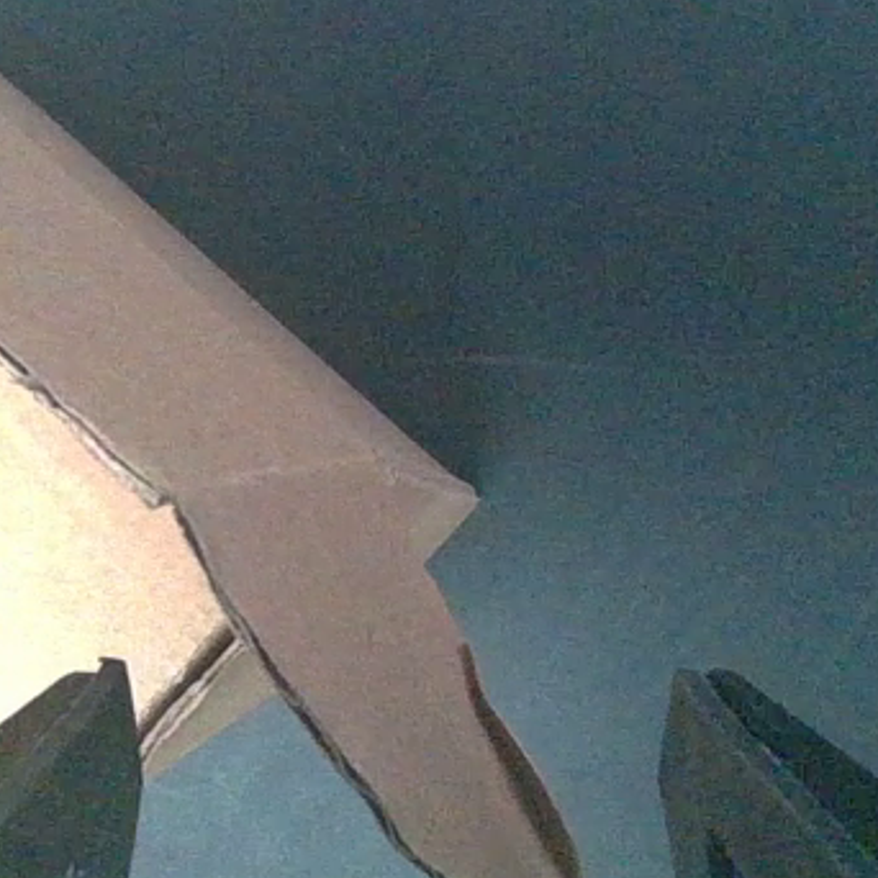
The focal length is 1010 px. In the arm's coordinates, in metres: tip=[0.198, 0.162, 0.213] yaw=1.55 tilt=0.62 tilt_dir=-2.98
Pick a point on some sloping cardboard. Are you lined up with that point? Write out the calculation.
Sloping cardboard: pixel (65, 471)
Going straight down, the gripper lands at: (487, 588)
Offset right in the picture ≈ -0.047 m
Offset up in the picture ≈ 0.025 m
Picture right, in the arm's axes = (cos(yaw), sin(yaw)) = (cos(1.55), sin(1.55)) = (0.021, 1.000)
Picture up, in the arm's axes = (-sin(yaw), cos(yaw)) = (-1.000, 0.021)
Move = offset right · picture right + offset up · picture up = -0.047 · (0.021, 1.000) + 0.025 · (-1.000, 0.021) = (-0.026, -0.046) m
Target = tip + move = (0.198, 0.162) + (-0.026, -0.046) = (0.172, 0.116) m
Distance to move = √((-0.026)² + (-0.046)²) = 0.053 m
Lined up (within 0.02 m)? 0.053 ≥ 0.02, so no
